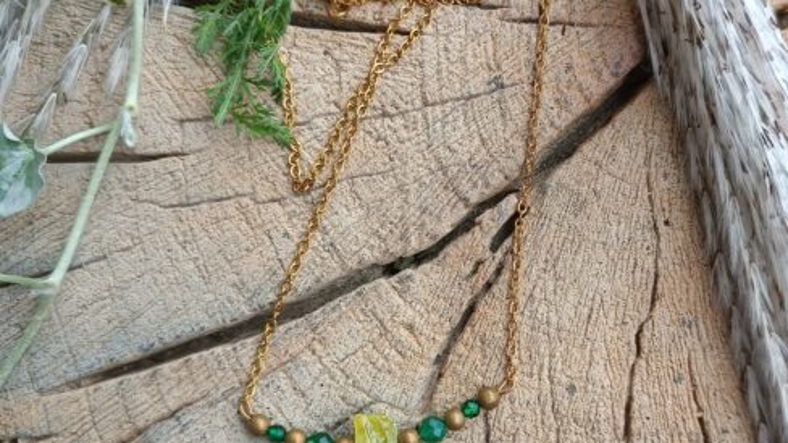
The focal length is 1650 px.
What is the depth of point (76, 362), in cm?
34.4
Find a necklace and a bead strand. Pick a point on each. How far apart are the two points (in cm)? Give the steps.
Necklace: pixel (330, 165), depth ≈ 36.2 cm
Bead strand: pixel (406, 435), depth ≈ 35.1 cm
Gap in the image plane ≈ 6.0 cm
Depth gap = 36.2 - 35.1 = 1.1 cm
Total distance = sqrt(gap in the image plane^2 + depth gap^2) = sqrt(6.0^2 + 1.1^2) = 6.1 cm
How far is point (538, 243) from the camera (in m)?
0.365
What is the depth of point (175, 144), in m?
0.354
